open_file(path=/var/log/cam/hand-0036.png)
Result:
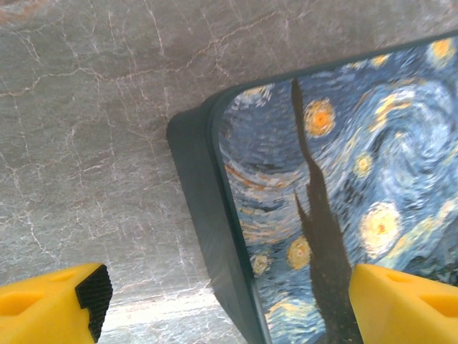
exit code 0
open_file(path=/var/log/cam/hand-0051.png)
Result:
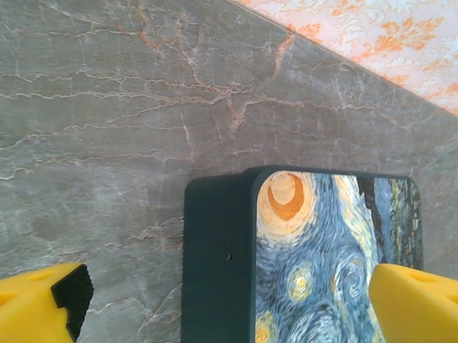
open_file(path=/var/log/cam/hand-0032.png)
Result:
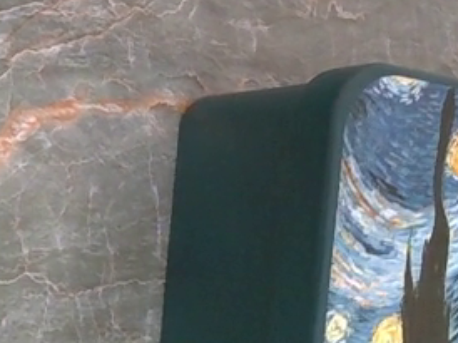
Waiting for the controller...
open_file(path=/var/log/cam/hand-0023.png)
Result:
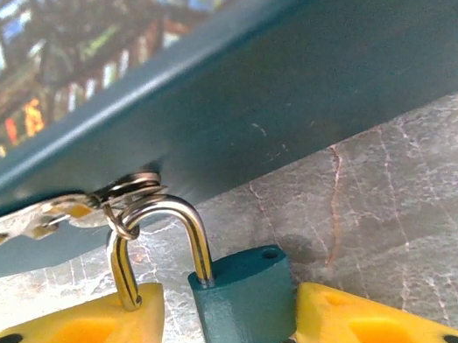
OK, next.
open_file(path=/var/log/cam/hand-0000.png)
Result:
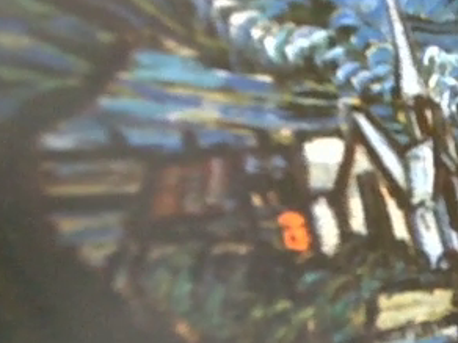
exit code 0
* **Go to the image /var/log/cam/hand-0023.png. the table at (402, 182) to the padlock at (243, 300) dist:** 5.0 cm
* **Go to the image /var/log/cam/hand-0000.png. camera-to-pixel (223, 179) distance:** 4.0 cm
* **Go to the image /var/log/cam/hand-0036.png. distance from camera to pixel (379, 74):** 10.3 cm
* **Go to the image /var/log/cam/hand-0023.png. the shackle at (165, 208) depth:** 7.2 cm
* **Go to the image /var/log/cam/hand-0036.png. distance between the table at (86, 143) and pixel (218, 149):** 8.5 cm
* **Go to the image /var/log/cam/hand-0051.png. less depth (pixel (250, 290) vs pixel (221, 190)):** pixel (250, 290)
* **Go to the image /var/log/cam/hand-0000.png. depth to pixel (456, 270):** 4.7 cm
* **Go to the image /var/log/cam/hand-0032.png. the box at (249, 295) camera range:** 15.8 cm
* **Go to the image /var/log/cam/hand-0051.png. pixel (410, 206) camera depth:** 16.5 cm
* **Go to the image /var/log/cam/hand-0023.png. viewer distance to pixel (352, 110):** 6.6 cm
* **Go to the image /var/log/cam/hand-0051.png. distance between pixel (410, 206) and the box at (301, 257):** 9.1 cm
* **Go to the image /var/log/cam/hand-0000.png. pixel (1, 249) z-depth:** 3.4 cm
